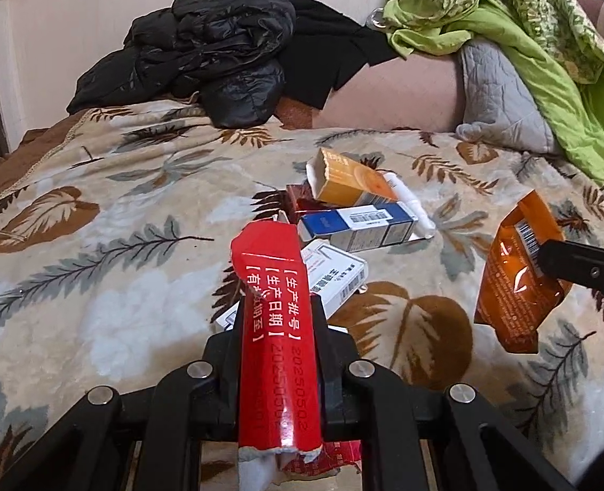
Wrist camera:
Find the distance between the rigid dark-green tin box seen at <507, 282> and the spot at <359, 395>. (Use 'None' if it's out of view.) None
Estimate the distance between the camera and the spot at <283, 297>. The spot at <283, 297> sits about 3.4 inches away.
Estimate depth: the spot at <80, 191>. That's 13.6 inches.
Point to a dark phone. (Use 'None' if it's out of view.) None
